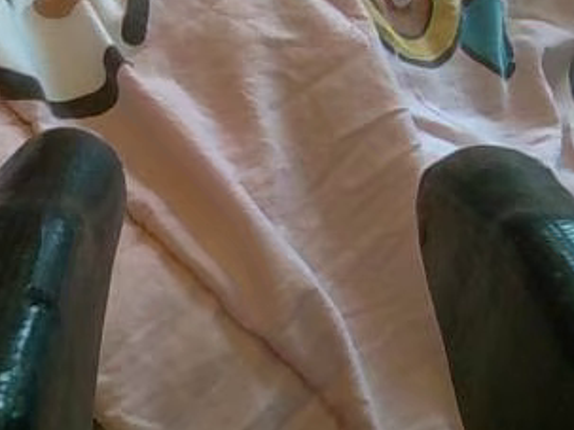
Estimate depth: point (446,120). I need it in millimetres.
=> The camera is separated from point (446,120) by 334 mm.
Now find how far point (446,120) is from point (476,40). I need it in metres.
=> The direct distance between point (476,40) and point (446,120) works out to 0.057 m.
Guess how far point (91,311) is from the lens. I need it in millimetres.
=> Looking through the camera, point (91,311) is about 81 mm away.
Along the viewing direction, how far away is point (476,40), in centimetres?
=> In camera coordinates, point (476,40) has a depth of 36.6 cm.
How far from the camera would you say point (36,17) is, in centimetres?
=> Point (36,17) is at a depth of 28.1 cm.
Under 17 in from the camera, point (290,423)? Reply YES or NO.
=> YES
